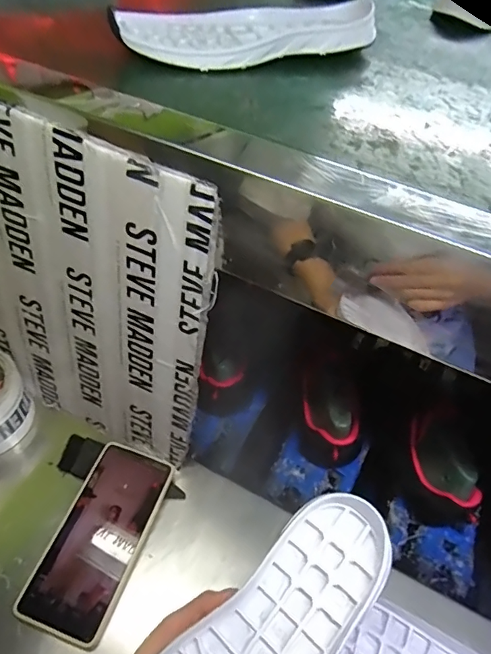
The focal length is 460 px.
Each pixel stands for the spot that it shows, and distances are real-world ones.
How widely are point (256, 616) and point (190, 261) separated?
25.6cm

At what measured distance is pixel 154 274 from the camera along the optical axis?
0.343m

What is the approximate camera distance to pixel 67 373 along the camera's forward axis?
0.494m

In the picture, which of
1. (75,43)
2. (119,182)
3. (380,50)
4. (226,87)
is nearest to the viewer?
(119,182)

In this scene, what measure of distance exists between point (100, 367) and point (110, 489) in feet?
0.407

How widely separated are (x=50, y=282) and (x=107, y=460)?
0.646 feet

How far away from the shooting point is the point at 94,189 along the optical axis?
12.76 inches

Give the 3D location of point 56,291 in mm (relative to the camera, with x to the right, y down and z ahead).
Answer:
(-169, -32, 413)

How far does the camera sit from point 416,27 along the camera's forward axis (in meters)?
0.515

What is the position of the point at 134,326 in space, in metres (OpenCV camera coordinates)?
(-0.094, 0.000, 0.390)

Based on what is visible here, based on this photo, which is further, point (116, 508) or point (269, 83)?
point (116, 508)

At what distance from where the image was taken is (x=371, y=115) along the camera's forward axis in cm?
35.3

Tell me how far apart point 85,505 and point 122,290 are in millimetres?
230

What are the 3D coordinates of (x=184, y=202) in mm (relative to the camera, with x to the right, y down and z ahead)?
(-40, -81, 296)

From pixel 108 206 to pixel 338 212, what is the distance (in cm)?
45.9

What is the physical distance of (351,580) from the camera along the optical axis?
0.334 meters

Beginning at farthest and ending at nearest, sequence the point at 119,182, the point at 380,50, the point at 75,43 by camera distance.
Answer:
the point at 75,43 → the point at 380,50 → the point at 119,182

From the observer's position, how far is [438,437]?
1.611ft

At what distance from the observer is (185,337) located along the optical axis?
37.0 cm

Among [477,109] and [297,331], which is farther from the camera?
[297,331]

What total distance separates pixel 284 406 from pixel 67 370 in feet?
0.901

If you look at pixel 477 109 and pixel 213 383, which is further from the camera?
pixel 213 383

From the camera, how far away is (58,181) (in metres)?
0.334
